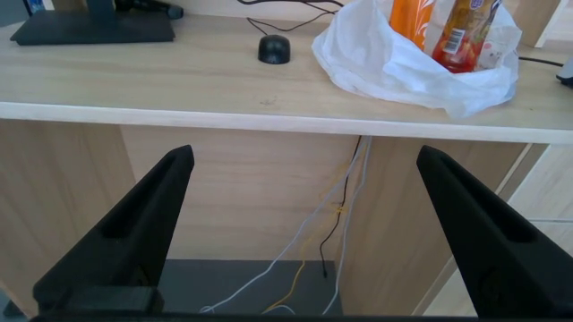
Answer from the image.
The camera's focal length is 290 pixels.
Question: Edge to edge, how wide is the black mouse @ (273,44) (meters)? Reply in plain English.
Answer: The estimated width of the black mouse @ (273,44) is 0.047 meters.

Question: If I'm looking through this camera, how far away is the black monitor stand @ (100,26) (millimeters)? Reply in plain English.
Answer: The black monitor stand @ (100,26) has a depth from the camera of 500 millimeters.

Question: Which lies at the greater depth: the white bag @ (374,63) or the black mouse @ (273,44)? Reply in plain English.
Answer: Between the white bag @ (374,63) and the black mouse @ (273,44), the object deeper in the scene is the black mouse.

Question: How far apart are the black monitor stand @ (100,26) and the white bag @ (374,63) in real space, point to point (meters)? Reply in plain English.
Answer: From the black monitor stand @ (100,26) to the white bag @ (374,63) it is 0.472 meters.

